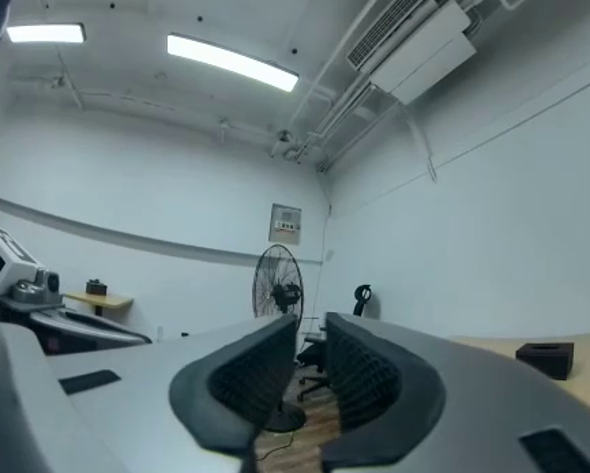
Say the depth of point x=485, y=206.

Point x=485, y=206 sits about 109.5 centimeters away.

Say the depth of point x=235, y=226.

Point x=235, y=226 sits about 254.8 centimeters away.

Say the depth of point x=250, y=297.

Point x=250, y=297 sits about 253.5 centimeters away.

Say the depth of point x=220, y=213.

Point x=220, y=213 sits about 249.8 centimeters away.

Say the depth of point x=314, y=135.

Point x=314, y=135 sits about 248.8 centimeters away.

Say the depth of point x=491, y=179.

Point x=491, y=179 sits about 105.3 centimeters away.

